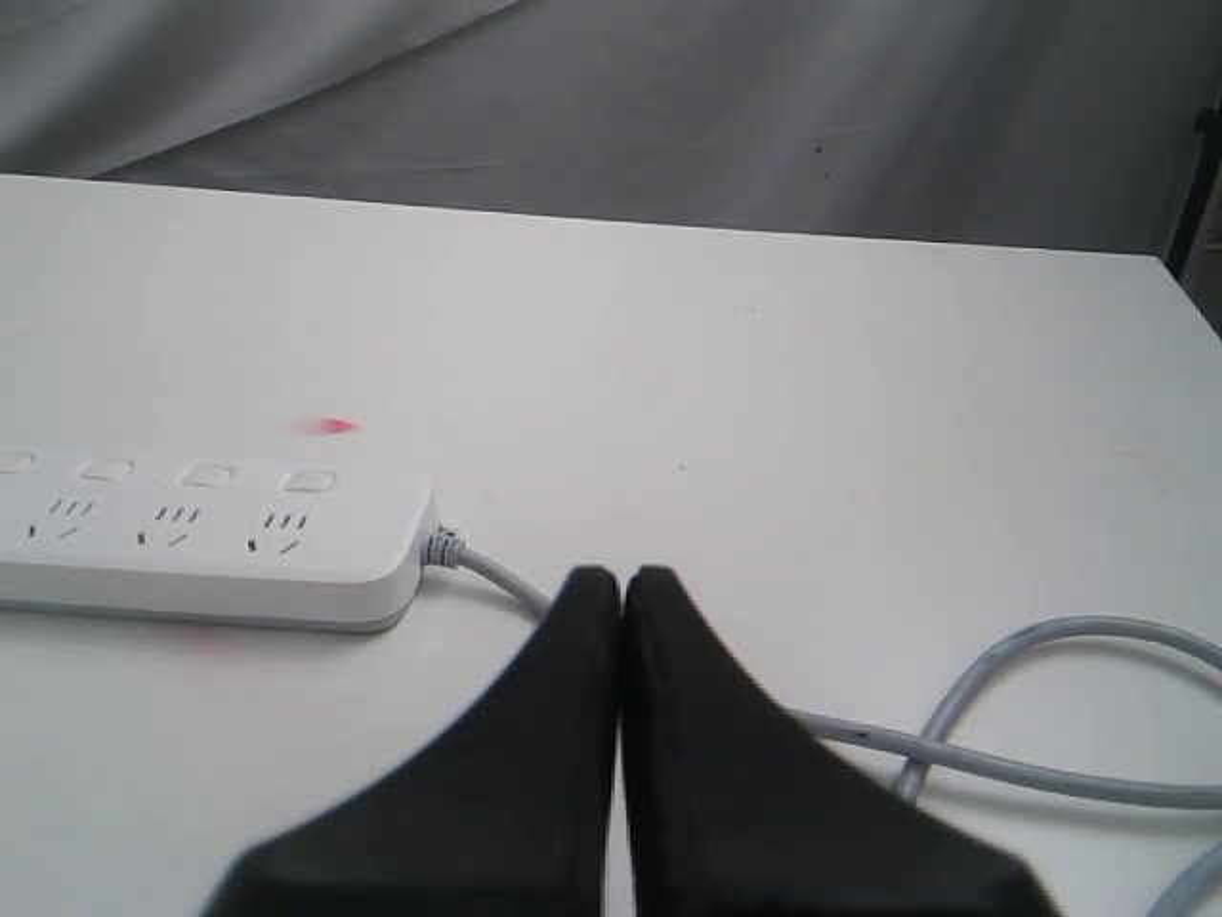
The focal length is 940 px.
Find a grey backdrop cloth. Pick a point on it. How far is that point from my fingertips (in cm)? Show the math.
Where the fingertips would meet: pixel (621, 683), depth ~ 12.0 cm
Grey backdrop cloth: pixel (1012, 123), depth ~ 113.7 cm
Forward = object depth - fingertip depth = 113.7 - 12.0 = 101.7 cm
Right of the fingertips ~ 48.1 cm
Down from the fingertips ~ -38.8 cm
Total distance = sqrt(forward**2 + right**2 + down**2) = sqrt(101.7**2 + 48.1**2 + (-38.8)**2) = 119.0 cm
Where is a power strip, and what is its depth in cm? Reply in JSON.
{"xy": [260, 543], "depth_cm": 34.9}
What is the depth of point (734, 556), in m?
0.396
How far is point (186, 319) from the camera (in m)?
0.552
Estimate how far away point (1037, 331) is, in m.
0.569
